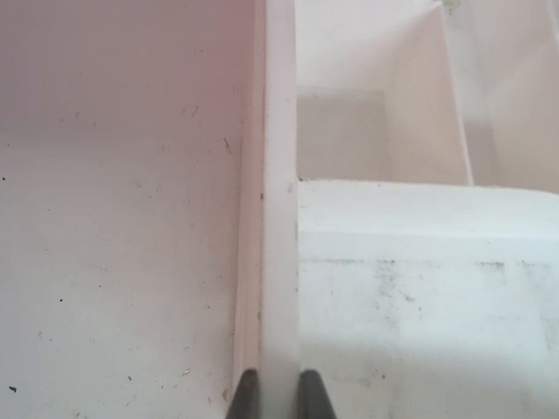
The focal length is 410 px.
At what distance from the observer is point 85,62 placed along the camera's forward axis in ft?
1.25

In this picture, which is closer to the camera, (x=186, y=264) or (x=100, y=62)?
(x=186, y=264)

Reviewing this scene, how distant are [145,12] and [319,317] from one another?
1.219 ft

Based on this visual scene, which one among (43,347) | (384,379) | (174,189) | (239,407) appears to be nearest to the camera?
(239,407)

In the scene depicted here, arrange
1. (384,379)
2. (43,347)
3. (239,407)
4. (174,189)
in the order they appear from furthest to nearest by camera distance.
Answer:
1. (174,189)
2. (43,347)
3. (384,379)
4. (239,407)

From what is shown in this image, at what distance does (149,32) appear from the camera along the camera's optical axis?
0.40 metres

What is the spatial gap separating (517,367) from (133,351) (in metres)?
0.27

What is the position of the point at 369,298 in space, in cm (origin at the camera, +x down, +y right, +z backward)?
(3.0, 3.4, -16.0)

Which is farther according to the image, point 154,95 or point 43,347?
point 154,95

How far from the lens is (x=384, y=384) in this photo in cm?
15.5

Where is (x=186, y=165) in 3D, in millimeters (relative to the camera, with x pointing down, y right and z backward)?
(-40, -85, -374)

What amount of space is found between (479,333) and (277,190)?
11.0 centimetres

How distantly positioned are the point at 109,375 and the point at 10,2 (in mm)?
340

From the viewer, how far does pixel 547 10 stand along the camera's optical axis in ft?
0.55

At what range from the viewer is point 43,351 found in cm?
31.8

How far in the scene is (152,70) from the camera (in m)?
0.39

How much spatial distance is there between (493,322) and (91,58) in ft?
1.27

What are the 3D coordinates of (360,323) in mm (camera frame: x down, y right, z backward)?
(38, 30, -158)

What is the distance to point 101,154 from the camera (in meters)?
0.36

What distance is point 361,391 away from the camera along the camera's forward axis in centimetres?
15.4

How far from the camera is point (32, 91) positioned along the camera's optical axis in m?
0.36

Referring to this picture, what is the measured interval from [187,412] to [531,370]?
24.6 cm
